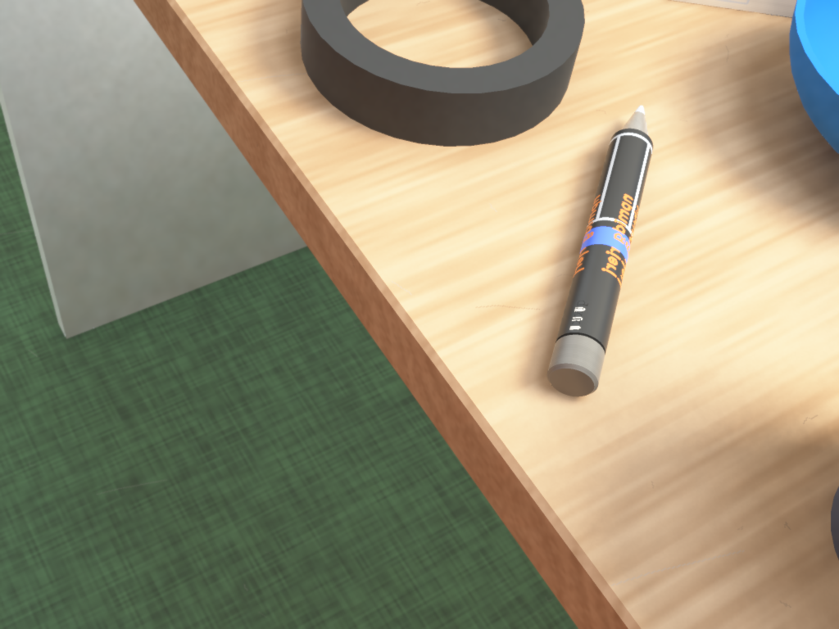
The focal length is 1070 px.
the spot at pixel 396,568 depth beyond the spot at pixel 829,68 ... 52.0 cm
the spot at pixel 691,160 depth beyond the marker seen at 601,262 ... 5.5 cm
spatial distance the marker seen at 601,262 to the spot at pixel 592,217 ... 2.3 cm
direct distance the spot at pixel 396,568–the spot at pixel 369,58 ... 64.5 cm
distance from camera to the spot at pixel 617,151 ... 36.0 cm
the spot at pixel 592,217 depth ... 34.3 cm
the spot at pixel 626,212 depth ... 34.2 cm
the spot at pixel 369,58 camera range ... 35.9 cm
